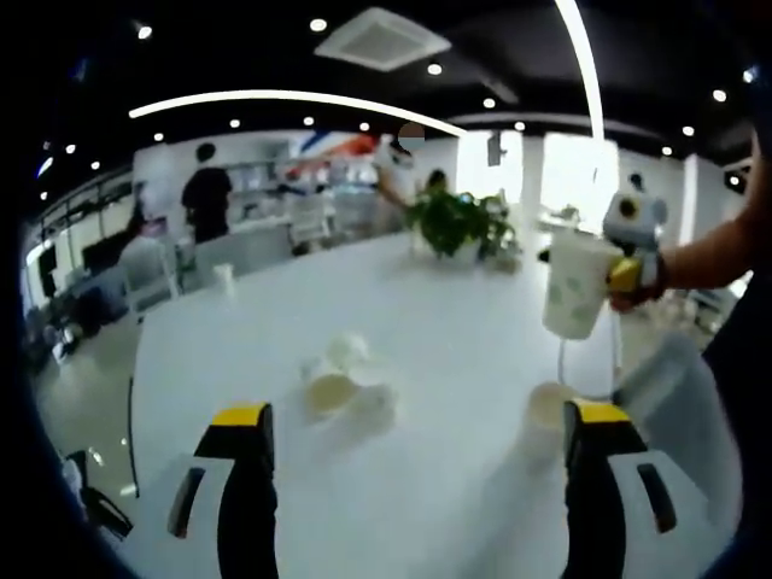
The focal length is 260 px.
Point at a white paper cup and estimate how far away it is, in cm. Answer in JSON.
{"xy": [580, 258], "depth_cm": 16.7}
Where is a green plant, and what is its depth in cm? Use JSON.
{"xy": [449, 220], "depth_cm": 79.2}
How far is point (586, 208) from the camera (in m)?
4.045
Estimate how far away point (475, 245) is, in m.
0.873
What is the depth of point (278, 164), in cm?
407.1
